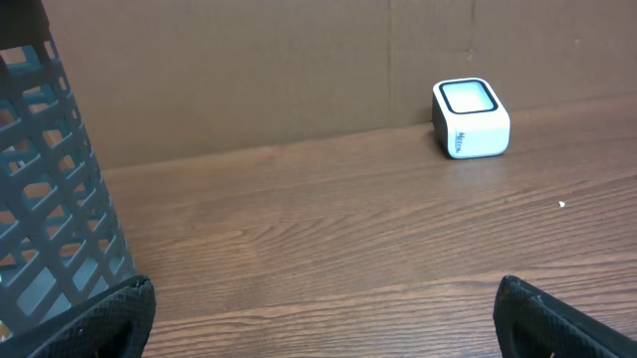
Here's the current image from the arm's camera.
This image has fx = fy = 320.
Q: I'd like to know which is nearer the camera: point [492, 244] or point [103, 137].
A: Point [492, 244]
Q: I'd like to know which is nearer the camera: point [528, 130] or point [131, 320].
A: Point [131, 320]
Q: I'd like to know which is nearer the camera: point [80, 225] or point [401, 135].
A: Point [80, 225]
Q: Now find how far point [401, 135] is from point [166, 21]. Give it in cm.
A: Roughly 44.7 cm
